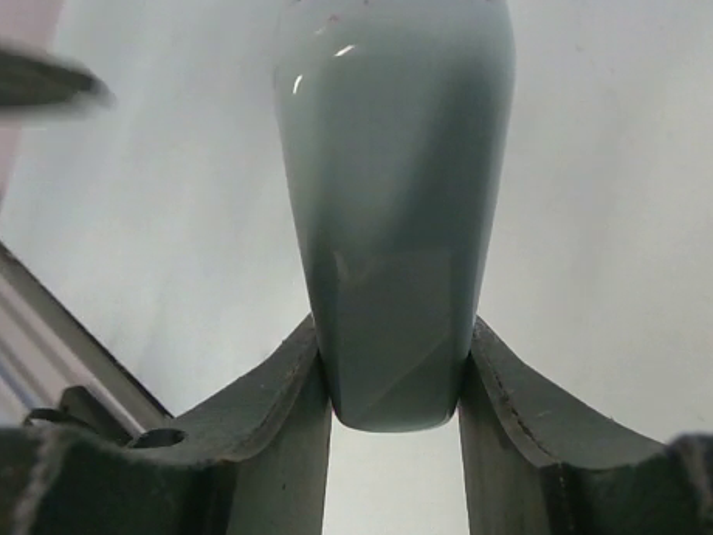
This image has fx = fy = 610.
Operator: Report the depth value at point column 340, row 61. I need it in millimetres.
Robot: It's about 67mm away.
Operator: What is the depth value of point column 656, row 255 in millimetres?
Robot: Maybe 224mm.
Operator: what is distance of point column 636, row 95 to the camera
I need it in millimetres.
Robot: About 228mm from the camera.
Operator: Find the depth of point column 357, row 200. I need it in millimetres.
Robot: The depth is 81mm.
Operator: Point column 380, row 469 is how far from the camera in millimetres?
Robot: It's about 294mm away.
